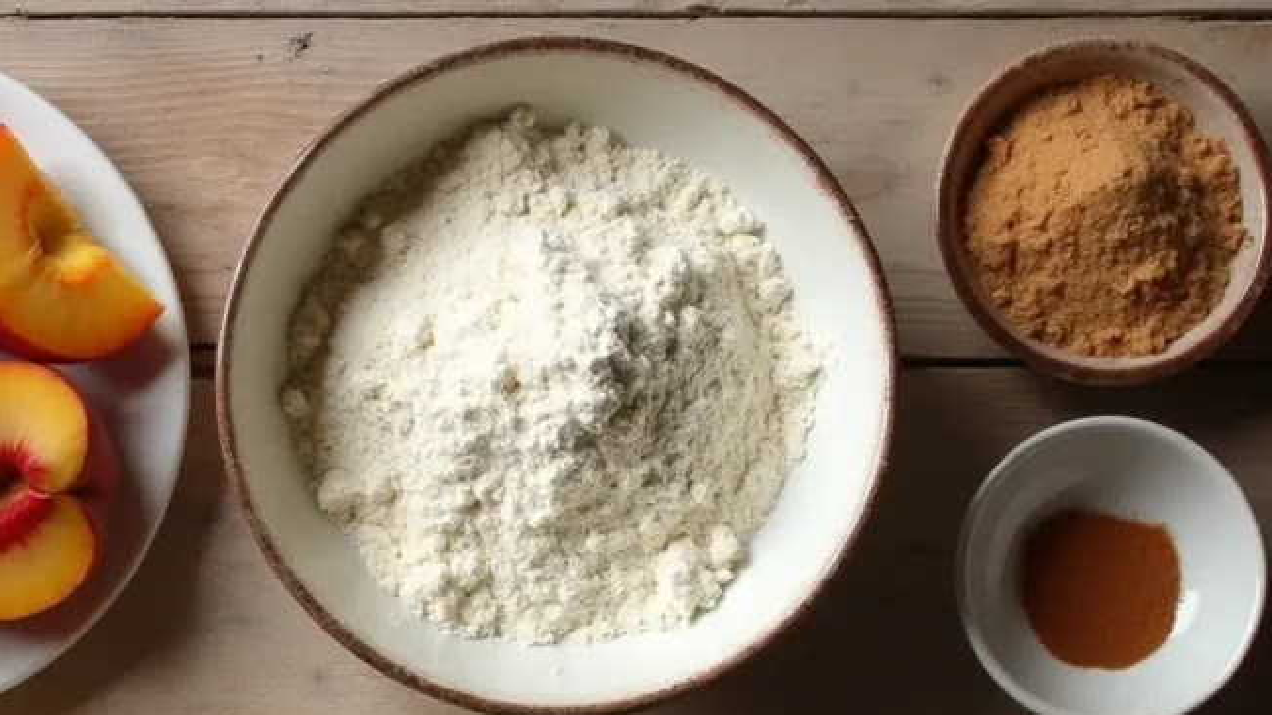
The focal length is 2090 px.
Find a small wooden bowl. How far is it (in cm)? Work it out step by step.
Pixel: (1208, 114)
Endpoints: (1001, 71), (1231, 336)
Size in the image = √((1231 - 1001)² + (336 - 71)²) = 351 px
Real size ≈ 9.3 cm
Distance = focal length × real size / size in the image = 2090 × 9.3 / 351 = 55.4 cm
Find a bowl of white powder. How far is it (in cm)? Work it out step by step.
Pixel: (557, 376)
Endpoints: (350, 649), (767, 110)
Size in the image = √((767 - 350)² + (649 - 110)²) = 681 px
Real size ≈ 17.3 cm
Distance = focal length × real size / size in the image = 2090 × 17.3 / 681 = 53.1 cm
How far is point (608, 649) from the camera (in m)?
0.533
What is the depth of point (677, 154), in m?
0.546
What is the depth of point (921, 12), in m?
0.577
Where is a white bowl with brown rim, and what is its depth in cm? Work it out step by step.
Pixel: (641, 122)
Endpoints: (321, 623), (787, 130)
Size in the image = √((787 - 321)² + (623 - 130)²) = 678 px
Real size ≈ 17.2 cm
Distance = focal length × real size / size in the image = 2090 × 17.2 / 678 = 53.0 cm
